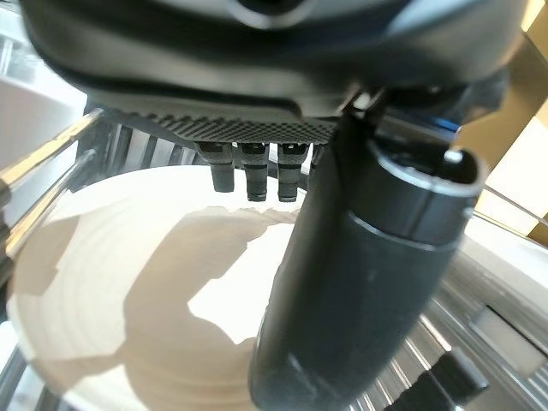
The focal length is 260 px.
How far away does the surface at (170, 110) sit from the point where this was shot (centimetres)? Number only.
Answer: 6.2
How far away does the surface at (83, 362) sit from the point where this was shot (centimetres)? Number only.
Answer: 11.3
How far away does the surface at (229, 137) sit from the point where this was shot (centimetres)? Number only.
Answer: 8.3
How far away does the surface at (104, 341) sit from the point where this was shot (centimetres)? Number only.
Answer: 12.5
How far away does the surface at (70, 320) sit from the point where this was shot (centimetres)? Number only.
Answer: 12.6
How far away does the surface at (34, 274) sit from the point where this was shot (centimetres)? Number only.
Answer: 13.5
